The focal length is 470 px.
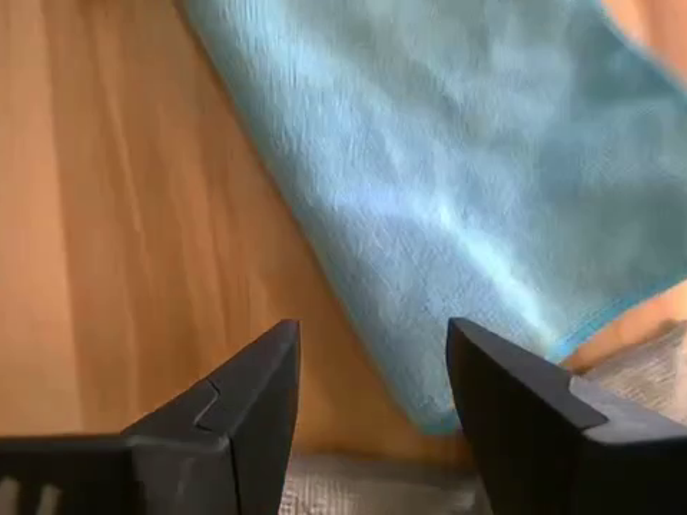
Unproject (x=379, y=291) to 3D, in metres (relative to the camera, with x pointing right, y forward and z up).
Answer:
(0.011, 0.143, -0.010)

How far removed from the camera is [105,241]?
0.462 ft

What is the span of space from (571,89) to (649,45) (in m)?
0.047

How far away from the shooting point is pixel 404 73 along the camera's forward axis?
6.48 inches

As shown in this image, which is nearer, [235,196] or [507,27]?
[235,196]

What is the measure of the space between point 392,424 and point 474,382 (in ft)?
0.218

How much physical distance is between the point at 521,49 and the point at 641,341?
116 millimetres

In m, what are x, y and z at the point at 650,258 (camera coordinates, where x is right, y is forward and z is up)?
(0.110, 0.168, 0.000)

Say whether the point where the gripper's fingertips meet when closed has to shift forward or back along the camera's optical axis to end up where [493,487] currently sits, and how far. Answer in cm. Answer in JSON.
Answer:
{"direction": "back", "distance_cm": 2.6}

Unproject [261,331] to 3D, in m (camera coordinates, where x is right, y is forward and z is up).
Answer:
(-0.026, 0.145, -0.023)

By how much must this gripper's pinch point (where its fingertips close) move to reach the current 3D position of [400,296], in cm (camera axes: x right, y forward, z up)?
(1.0, 3.5, 0.7)

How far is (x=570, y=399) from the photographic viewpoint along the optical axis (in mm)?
67

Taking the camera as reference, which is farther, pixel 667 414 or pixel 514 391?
pixel 667 414

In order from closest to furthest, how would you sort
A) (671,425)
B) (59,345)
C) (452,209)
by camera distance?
(671,425), (59,345), (452,209)

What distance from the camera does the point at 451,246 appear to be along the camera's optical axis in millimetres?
151

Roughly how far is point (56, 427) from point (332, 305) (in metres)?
0.089

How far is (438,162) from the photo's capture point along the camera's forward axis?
0.525 feet

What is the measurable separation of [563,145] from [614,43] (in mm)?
49

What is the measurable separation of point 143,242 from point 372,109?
87 millimetres

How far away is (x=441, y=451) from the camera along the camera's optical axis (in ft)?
0.490

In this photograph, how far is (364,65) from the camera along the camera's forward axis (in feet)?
0.532

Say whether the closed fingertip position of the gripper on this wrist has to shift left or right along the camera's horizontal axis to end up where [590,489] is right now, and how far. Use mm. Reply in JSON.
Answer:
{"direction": "right", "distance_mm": 22}

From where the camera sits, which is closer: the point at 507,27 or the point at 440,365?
the point at 440,365

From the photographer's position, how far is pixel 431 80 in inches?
6.53

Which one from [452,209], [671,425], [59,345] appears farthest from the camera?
[452,209]

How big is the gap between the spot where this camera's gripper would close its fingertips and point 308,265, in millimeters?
49

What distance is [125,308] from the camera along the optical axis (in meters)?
0.139
